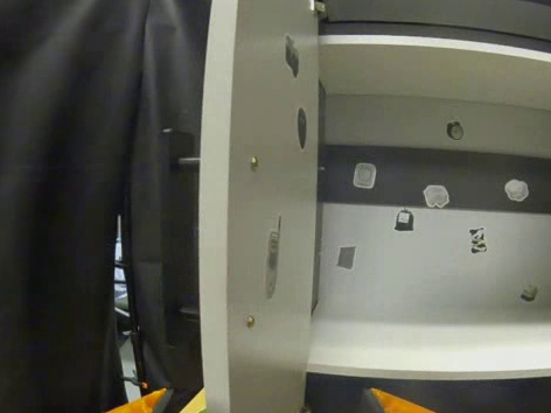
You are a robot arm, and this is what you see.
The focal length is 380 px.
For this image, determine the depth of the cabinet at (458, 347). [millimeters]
I'd estimate 430 millimeters.
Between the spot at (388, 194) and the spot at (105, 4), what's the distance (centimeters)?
Around 77.5 centimeters.
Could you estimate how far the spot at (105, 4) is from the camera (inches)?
It's about 26.4 inches away.
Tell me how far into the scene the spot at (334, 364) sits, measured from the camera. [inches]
Depth: 15.7 inches.
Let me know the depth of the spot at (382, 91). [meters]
Close to 0.624 meters.
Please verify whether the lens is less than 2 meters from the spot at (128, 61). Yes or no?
Yes
